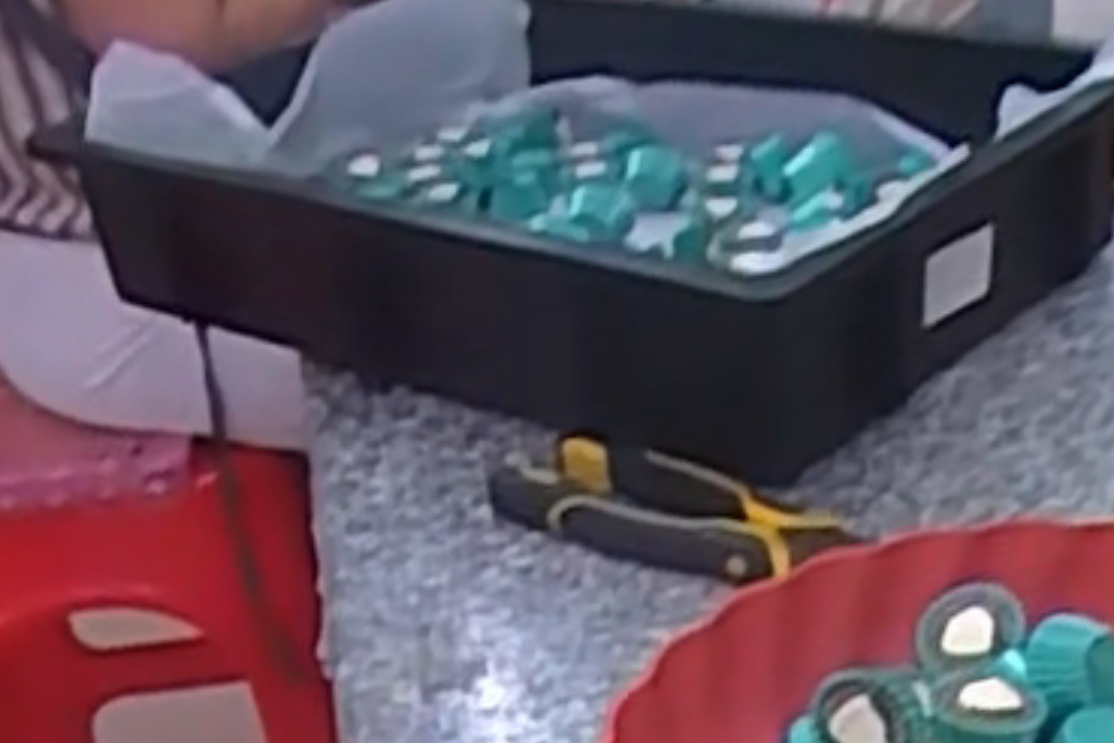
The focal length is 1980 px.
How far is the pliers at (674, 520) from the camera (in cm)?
73.3
